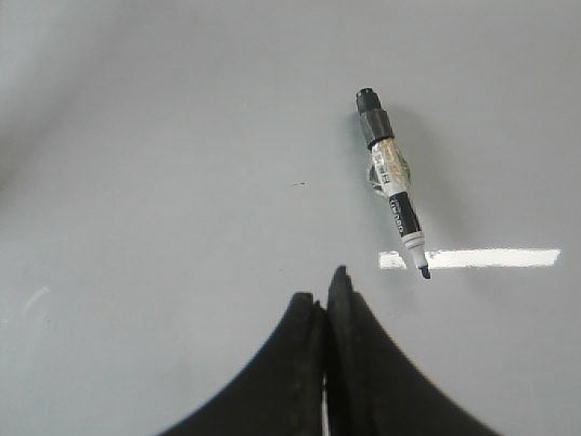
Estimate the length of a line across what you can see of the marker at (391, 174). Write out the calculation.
Physical span ≈ 12.7 cm
Opposite edges: (359, 91), (427, 264)
Span in pixels = sqrt((427 - 359)^2 + (264 - 91)^2) = 186 px
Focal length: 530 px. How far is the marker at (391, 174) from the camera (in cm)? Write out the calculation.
Distance from the camera = focal length * physical span / span in pixels = 530 * 12.7 / 186 = 36.2 cm
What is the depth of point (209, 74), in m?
0.399
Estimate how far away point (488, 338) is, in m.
0.356
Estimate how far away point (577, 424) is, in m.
0.345
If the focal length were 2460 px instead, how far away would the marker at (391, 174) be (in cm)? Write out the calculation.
Distance from the camera = focal length * physical span / span in pixels = 2460 * 12.7 / 186 = 168.0 cm
